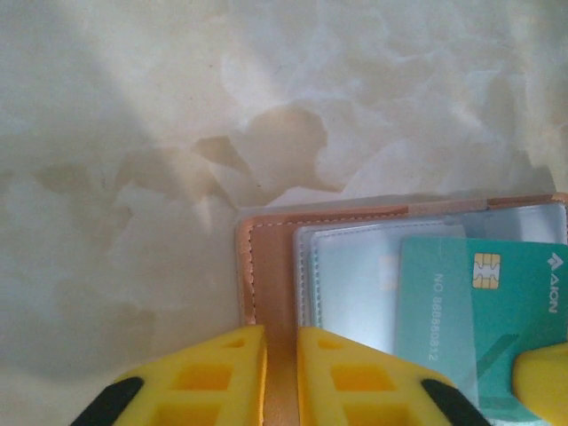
**Question:** From where this photo was taken, how far away is the worktop at (134, 133)?
**Answer:** 3.3in.

**Question:** how far away is pixel (406, 264) from the camera in this shot
**Answer:** 4.1in.

**Question:** in the picture how much farther away pixel (494, 178) is than the teal credit card at (479, 311)
**Answer:** 1.5in.

**Question:** quick q: pixel (443, 231) farther from cam than pixel (171, 265)? Yes or no?
**Answer:** Yes.

**Question:** Less than 5in from the camera: is that where pixel (294, 31) is? Yes or no?
**Answer:** Yes.

**Question:** Depth to the card holder at (267, 267), please.
**Answer:** 3.8in.

**Question:** The teal credit card at (479, 311) and the card holder at (267, 267): distance?
**Answer:** 2.6in.

